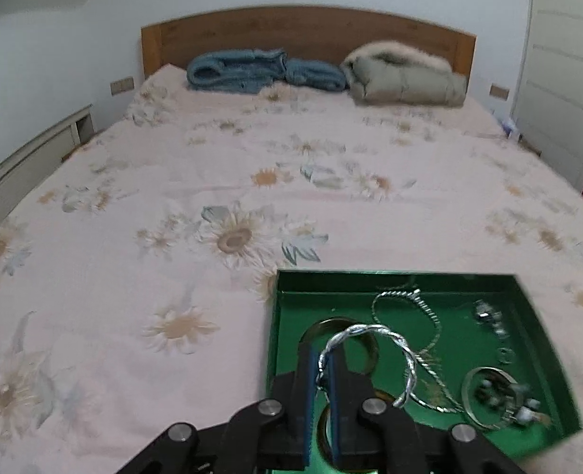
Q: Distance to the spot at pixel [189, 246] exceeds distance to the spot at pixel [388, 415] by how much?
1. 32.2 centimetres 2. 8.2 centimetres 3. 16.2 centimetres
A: 1.
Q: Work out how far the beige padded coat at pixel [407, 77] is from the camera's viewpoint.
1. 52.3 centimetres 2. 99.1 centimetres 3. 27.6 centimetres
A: 2.
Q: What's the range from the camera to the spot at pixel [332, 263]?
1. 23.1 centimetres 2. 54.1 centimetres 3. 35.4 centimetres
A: 3.
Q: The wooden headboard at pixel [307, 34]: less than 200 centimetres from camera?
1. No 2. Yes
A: 2.
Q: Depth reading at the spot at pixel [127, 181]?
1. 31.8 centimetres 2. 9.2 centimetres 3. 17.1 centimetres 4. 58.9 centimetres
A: 4.
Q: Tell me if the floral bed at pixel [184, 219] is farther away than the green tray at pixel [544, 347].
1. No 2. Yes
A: 2.
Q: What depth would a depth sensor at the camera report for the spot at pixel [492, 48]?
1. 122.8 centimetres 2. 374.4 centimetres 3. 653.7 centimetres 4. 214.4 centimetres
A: 1.
